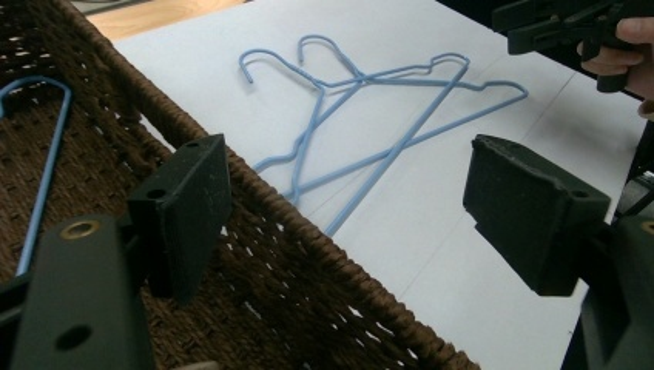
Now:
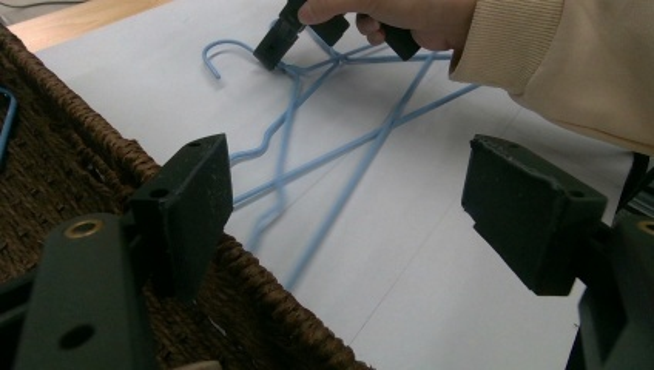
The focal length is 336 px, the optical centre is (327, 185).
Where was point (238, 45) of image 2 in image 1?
[272, 55]
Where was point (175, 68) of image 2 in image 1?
[212, 75]
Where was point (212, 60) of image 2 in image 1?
[247, 67]
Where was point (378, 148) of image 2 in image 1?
[397, 163]
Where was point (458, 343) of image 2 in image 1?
[466, 341]
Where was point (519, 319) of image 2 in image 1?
[519, 325]
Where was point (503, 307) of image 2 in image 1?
[506, 313]
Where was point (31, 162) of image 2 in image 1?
[84, 151]
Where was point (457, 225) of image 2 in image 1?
[467, 234]
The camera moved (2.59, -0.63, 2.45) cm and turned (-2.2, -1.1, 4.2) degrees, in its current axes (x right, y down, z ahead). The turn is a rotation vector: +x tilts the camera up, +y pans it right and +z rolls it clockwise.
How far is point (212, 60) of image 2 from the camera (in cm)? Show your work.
Same point in image 1: (247, 67)
Lens distortion: small
Without the rotation = (247, 67) rotated by (2.2, 1.1, -4.2) degrees = (244, 59)
Parallax in x = 244 − 212 = 32 px
Pixels from centre = 244 − 327 = -83 px
Depth = (focal length × move right − pixels from centre × move ahead) ÷ parallax = (336 × 2.59 − (-83) × 2.45) ÷ 32 = (870.24 − (-203.35)) ÷ 32 = 1073.59 ÷ 32 = 33.5 cm
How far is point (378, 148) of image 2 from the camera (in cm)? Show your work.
Same point in image 1: (397, 163)
Lens distortion: small
Without the rotation = (397, 163) rotated by (2.2, 1.1, -4.2) degrees = (402, 145)
Parallax in x = 402 − 378 = 24 px
Pixels from centre = 402 − 327 = 75 px
Depth = (focal length × move right − pixels from centre × move ahead) ÷ parallax = (336 × 2.59 − 75 × 2.45) ÷ 24 = (870.24 − 183.75) ÷ 24 = 686.49 ÷ 24 = 28.6 cm
